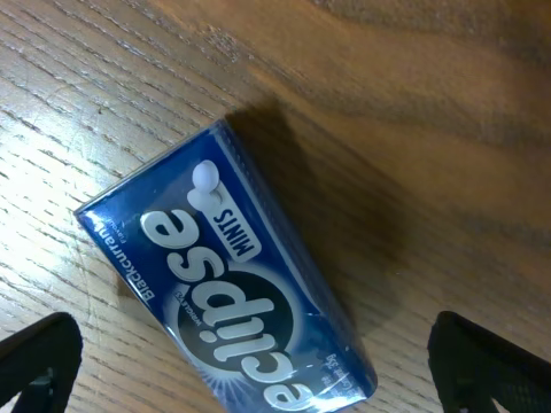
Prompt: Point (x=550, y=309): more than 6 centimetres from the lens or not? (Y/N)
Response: Y

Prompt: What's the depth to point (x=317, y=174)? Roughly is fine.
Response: Roughly 10 centimetres from the viewpoint.

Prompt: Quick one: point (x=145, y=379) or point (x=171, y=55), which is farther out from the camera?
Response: That's point (x=145, y=379).

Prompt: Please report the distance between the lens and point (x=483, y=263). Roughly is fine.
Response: Point (x=483, y=263) sits about 11 centimetres away.

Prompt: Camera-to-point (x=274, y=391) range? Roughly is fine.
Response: Estimated at 9 centimetres.

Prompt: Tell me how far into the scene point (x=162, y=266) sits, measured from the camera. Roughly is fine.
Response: 8 centimetres from the camera.

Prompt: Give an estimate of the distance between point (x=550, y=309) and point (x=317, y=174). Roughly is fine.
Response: That's roughly 8 centimetres.

